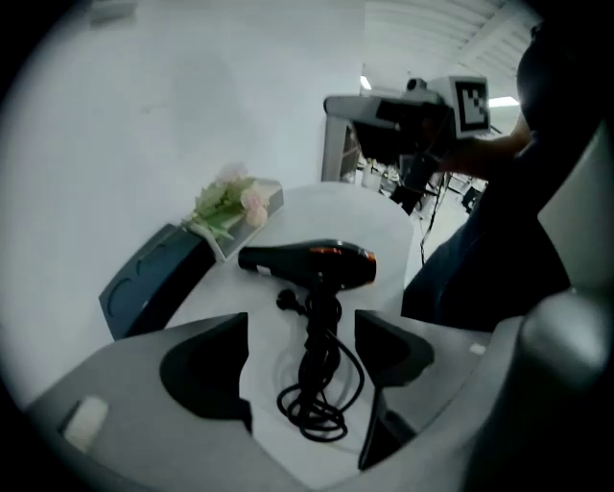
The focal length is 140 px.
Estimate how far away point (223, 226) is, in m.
0.27
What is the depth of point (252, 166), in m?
0.46
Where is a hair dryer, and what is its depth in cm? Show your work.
Location: (333, 265)
Opposite edges: (303, 286), (310, 242)
Size in pixels = √((310 - 303)² + (286 - 242)²) = 45 px
Real size ≈ 7.4 cm
Depth = focal length × real size / size in pixels = 140 × 7.4 / 45 = 23.0 cm
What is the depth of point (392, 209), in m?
0.52
